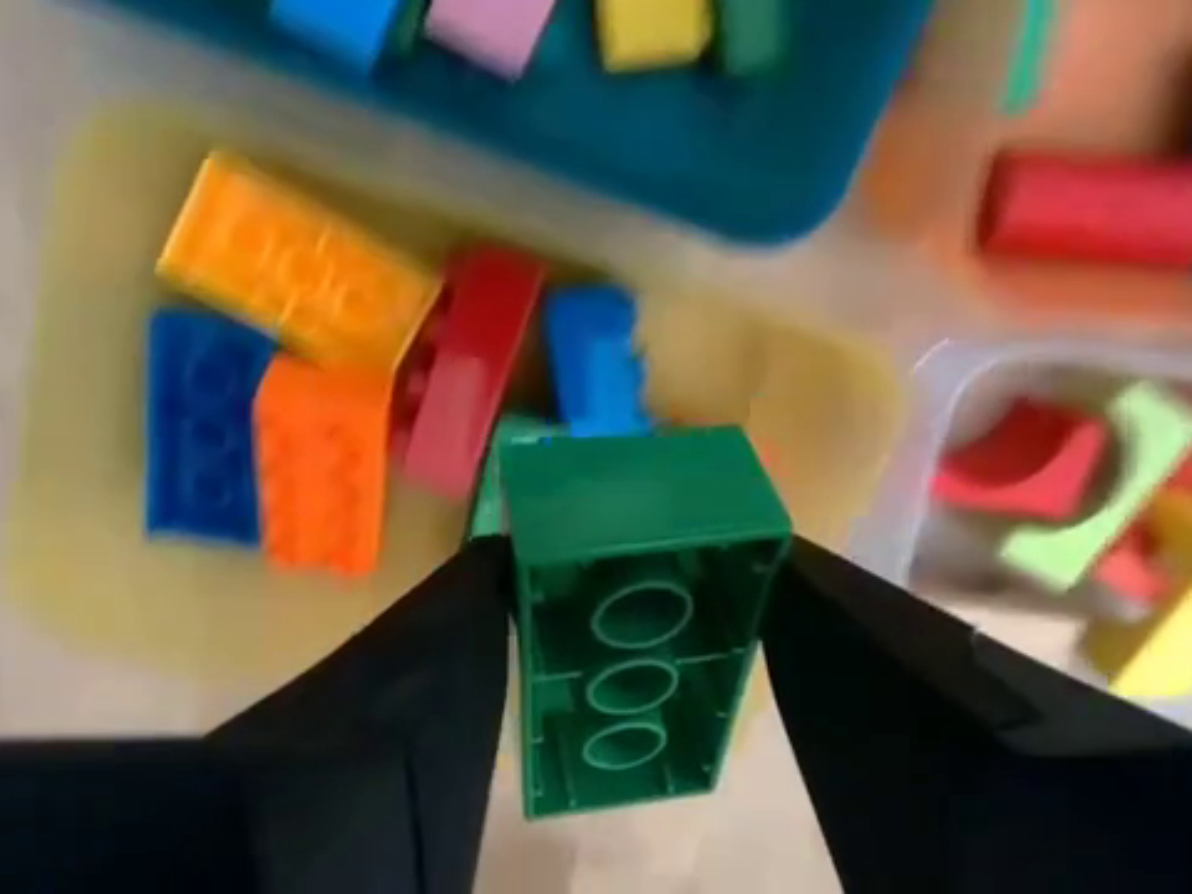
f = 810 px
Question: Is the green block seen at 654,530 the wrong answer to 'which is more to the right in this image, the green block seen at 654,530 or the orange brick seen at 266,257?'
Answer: no

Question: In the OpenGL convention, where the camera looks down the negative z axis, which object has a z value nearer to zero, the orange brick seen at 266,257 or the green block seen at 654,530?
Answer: the green block

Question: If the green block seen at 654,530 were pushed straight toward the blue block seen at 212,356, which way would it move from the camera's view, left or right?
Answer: left

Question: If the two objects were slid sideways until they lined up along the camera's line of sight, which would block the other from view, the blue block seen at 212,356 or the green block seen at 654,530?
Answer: the green block

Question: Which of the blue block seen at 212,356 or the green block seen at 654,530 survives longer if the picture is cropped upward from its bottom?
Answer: the blue block

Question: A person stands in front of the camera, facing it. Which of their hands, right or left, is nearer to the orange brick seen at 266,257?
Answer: right

